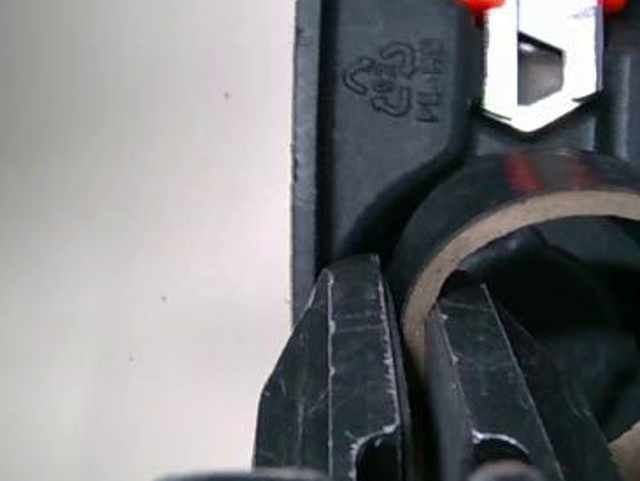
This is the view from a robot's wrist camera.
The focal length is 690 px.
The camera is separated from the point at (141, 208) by 0.134m.
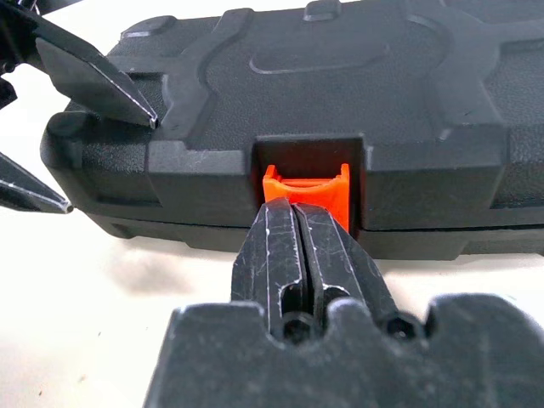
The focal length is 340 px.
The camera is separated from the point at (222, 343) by 0.046m.
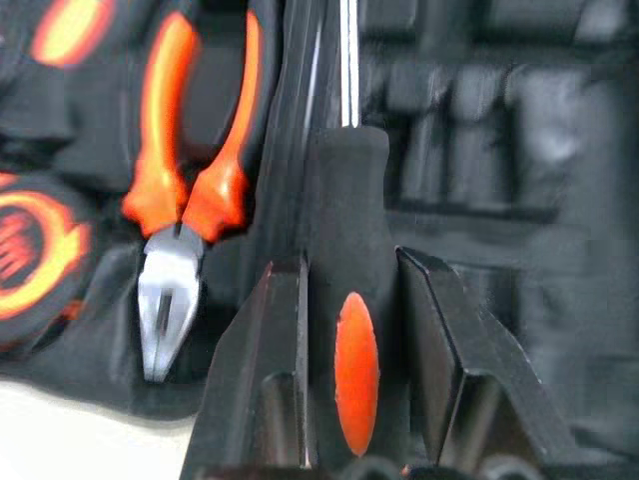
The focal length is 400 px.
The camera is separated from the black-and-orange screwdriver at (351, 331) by 0.075m.
